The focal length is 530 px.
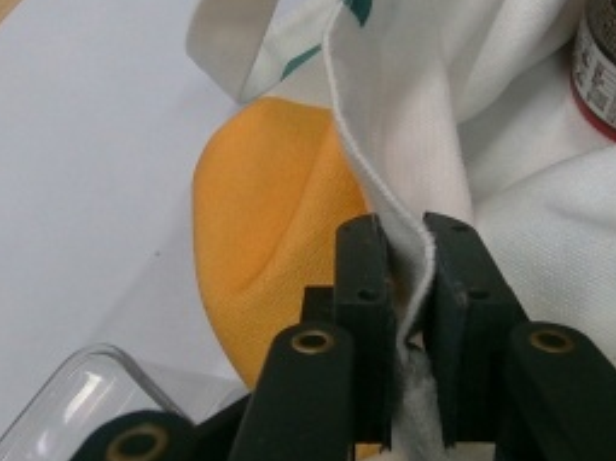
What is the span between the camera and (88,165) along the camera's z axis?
241 mm

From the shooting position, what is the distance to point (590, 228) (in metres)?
0.123

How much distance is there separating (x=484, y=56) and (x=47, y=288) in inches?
7.53

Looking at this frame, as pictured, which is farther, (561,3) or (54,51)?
(54,51)

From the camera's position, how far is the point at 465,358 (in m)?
0.076

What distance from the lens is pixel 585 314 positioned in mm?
123

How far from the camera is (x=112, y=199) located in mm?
230

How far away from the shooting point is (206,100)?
23.4 cm

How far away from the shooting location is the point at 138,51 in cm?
25.7

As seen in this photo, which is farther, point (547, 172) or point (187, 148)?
point (187, 148)

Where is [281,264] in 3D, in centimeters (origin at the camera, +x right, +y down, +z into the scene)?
(-0.5, 0.6, 9.9)

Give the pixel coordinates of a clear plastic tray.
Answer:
(64, 421)

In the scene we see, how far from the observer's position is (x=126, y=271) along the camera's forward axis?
21.4 centimetres

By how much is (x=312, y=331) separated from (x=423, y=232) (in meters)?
0.028

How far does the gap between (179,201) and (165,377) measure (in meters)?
0.070

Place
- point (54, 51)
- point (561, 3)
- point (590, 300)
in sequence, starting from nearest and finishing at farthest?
1. point (590, 300)
2. point (561, 3)
3. point (54, 51)

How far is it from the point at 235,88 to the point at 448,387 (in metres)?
0.155

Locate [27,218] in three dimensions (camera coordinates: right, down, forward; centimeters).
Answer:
(-12.3, -0.5, 24.0)
